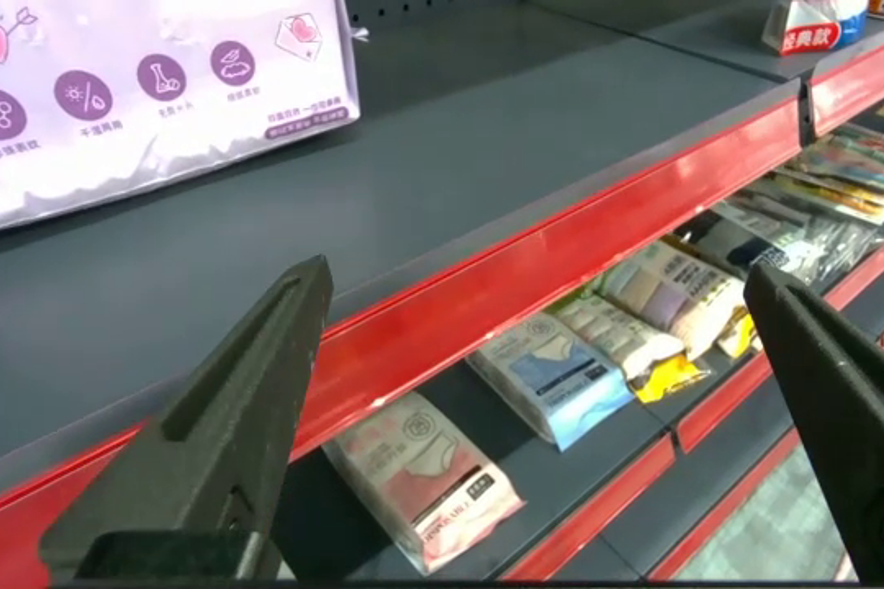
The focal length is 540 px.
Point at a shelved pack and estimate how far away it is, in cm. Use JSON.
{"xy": [431, 488], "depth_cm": 56.1}
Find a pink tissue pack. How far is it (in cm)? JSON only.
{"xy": [139, 90], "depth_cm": 24.1}
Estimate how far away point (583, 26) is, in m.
0.48
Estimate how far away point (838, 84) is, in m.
0.39
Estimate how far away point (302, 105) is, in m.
0.28
